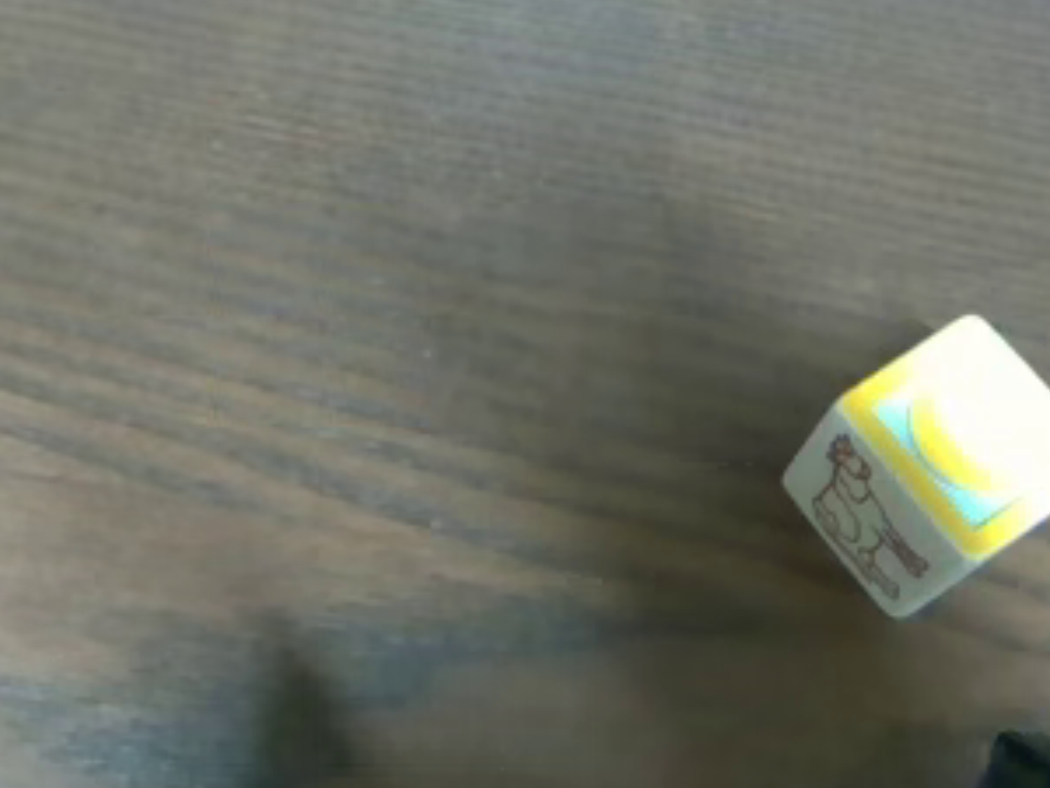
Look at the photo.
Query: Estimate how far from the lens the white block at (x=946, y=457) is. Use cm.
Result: 16.3
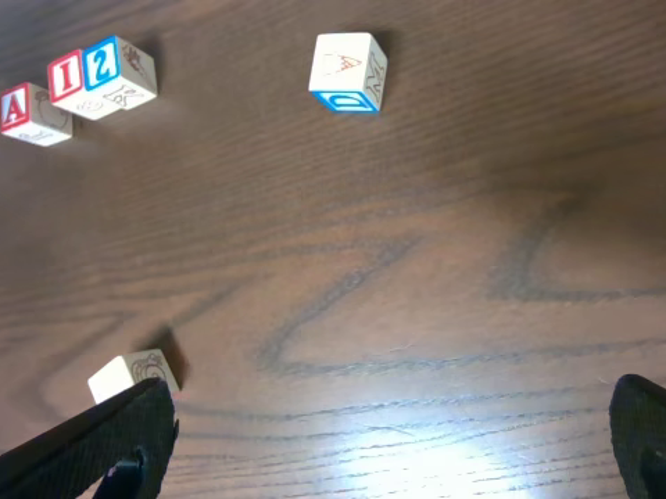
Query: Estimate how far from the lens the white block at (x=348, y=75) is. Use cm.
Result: 22.3
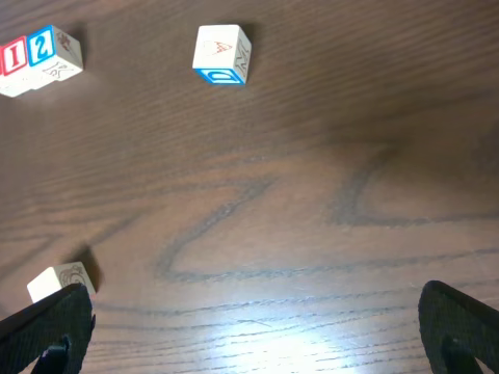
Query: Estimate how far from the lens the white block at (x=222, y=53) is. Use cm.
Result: 22.3
